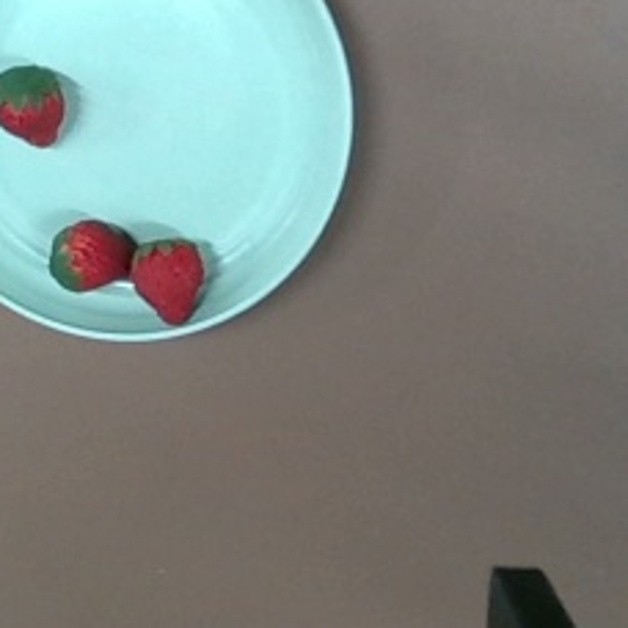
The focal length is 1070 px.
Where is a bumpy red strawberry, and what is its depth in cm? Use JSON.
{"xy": [28, 103], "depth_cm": 43.8}
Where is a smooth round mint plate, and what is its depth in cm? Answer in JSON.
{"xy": [188, 34], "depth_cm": 44.8}
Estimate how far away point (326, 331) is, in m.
0.482
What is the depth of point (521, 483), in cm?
49.1
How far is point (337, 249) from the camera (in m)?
0.471
